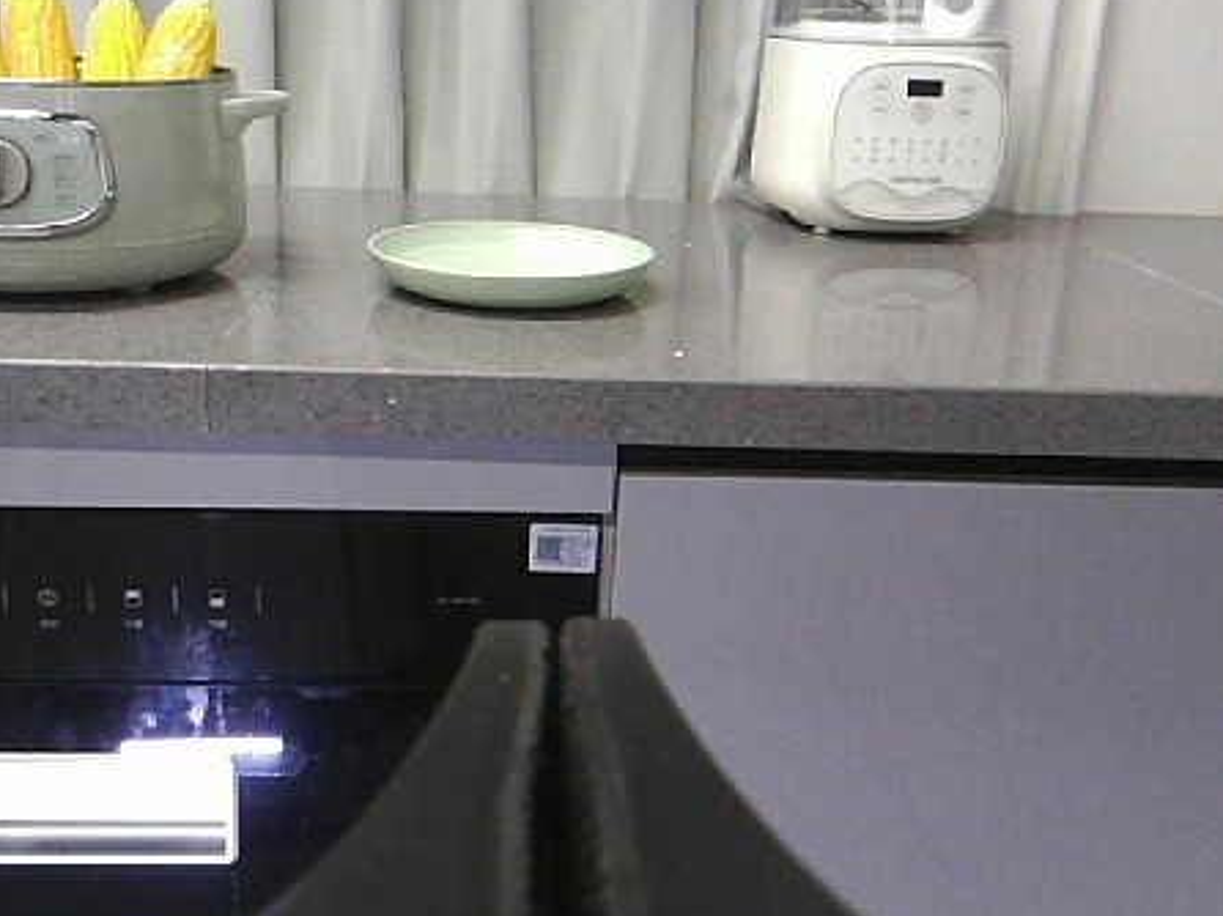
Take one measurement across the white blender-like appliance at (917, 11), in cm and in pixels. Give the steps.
Physical size ~ 22.1 cm
Edges: (773, 3), (1005, 17)
Apparent size = sqrt((1005 - 773)**2 + (17 - 3)**2) = 232 px
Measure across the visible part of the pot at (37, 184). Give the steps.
Physical size ~ 12.4 cm
Edges: (33, 289), (42, 81)
Apparent size = sqrt((42 - 33)**2 + (289 - 81)**2) = 208 px
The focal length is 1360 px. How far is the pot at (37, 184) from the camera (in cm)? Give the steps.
Distance from the camera = focal length * physical size / apparent size = 1360 * 12.4 / 208 = 81.1 cm
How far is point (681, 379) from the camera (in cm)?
75.7
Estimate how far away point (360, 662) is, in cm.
80.7
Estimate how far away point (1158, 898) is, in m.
0.89
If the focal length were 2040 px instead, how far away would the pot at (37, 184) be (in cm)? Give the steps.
Distance from the camera = focal length * physical size / apparent size = 2040 * 12.4 / 208 = 121.6 cm
